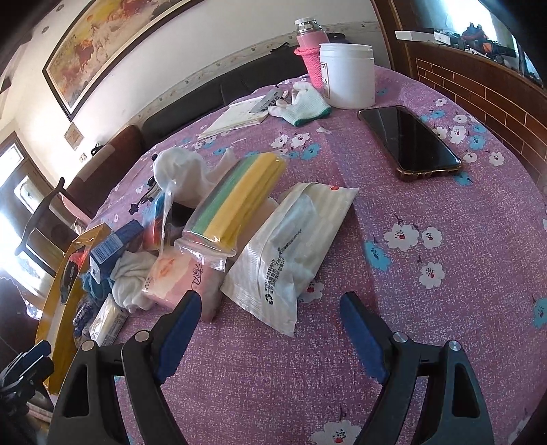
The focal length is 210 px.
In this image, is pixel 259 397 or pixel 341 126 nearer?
pixel 259 397

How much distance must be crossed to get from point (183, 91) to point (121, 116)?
0.738 metres

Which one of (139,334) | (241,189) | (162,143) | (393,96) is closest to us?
(139,334)

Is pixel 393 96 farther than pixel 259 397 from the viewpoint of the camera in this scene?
Yes

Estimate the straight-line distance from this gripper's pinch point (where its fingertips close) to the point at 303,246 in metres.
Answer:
0.036

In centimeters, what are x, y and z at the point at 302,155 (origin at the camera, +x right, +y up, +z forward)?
(3.9, 9.6, 23.7)

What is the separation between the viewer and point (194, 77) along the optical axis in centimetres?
125.5

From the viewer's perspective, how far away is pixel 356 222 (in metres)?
0.150

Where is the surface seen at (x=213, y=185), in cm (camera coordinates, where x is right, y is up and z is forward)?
(-5.0, 4.5, 17.7)

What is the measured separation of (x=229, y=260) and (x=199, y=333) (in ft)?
0.208

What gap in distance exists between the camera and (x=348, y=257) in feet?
0.451

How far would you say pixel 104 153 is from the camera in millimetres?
1179

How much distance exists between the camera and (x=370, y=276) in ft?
0.390

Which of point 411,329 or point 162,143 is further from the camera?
point 162,143

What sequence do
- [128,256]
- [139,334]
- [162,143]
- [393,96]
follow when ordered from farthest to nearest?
[162,143] > [393,96] > [128,256] > [139,334]

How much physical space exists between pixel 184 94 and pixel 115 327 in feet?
6.035

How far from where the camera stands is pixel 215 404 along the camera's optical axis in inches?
4.03

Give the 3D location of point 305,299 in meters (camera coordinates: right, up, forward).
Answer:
(0.023, -0.041, 0.131)

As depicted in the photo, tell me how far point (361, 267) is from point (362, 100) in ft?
0.867

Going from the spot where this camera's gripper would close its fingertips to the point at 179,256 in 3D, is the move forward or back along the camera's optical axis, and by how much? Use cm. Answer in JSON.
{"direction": "forward", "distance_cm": 3.9}

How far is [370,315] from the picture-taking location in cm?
8.5

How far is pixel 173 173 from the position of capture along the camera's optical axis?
169mm

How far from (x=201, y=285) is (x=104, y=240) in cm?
12.7

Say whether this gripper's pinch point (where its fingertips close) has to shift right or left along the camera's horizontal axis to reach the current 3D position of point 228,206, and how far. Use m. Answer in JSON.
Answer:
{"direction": "left", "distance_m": 0.029}

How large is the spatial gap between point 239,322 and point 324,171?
162 millimetres

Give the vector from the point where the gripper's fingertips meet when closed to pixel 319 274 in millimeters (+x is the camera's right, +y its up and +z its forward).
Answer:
(32, 11, 9)

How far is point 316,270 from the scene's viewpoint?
129 mm
